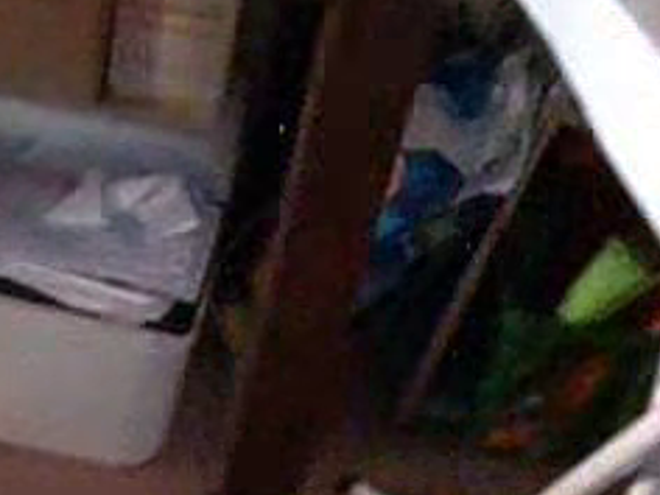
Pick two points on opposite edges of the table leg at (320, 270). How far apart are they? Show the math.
Physical size ~ 6.5 cm
Edges: (270, 258), (359, 281)
Apparent size = sqrt((359 - 270)**2 + (281 - 258)**2) = 92 px
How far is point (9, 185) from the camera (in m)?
1.117
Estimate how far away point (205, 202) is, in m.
1.164
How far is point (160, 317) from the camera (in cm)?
104.5
